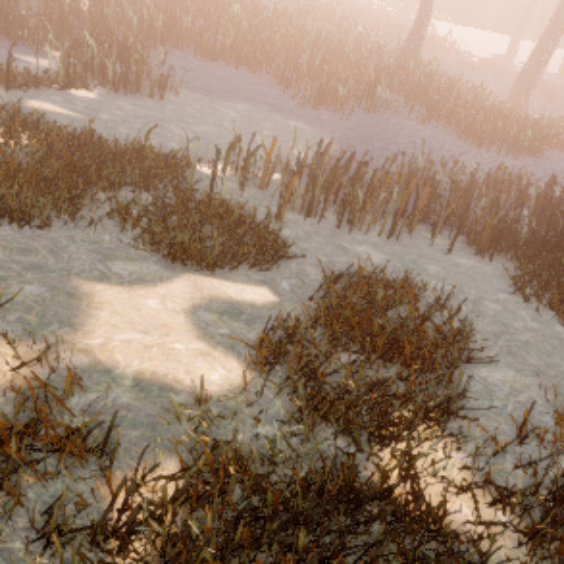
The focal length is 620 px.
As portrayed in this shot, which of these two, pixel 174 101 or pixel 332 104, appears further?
pixel 332 104

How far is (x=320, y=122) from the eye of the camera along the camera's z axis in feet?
76.1

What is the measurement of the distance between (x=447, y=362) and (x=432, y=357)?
0.20 m

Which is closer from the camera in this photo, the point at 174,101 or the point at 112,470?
the point at 112,470

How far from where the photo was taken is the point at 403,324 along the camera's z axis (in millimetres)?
8133

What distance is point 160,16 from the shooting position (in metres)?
24.4

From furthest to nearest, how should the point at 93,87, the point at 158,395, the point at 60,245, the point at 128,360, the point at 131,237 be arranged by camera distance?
the point at 93,87
the point at 131,237
the point at 60,245
the point at 128,360
the point at 158,395

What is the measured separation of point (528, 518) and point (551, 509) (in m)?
0.25

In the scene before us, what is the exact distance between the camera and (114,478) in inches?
188

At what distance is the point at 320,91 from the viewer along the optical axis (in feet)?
78.7

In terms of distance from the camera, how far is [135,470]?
4.60m

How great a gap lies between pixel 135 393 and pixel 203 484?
1.54 m

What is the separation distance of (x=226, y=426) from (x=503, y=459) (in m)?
2.97

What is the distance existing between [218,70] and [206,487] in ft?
72.9

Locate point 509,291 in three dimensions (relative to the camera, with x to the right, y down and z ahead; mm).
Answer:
(4214, 241, 11362)

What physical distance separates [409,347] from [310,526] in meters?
3.21

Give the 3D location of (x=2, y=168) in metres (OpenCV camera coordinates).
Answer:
(-4.42, -1.68, 10.59)

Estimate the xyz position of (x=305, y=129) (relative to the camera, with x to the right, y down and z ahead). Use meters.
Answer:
(0.84, -4.84, 21.97)

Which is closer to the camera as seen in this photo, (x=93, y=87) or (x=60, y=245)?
(x=60, y=245)

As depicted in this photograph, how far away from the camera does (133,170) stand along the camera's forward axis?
11126 mm

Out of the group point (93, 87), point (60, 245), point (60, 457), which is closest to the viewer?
point (60, 457)

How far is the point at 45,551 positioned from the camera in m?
3.93

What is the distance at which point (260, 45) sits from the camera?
2808 centimetres
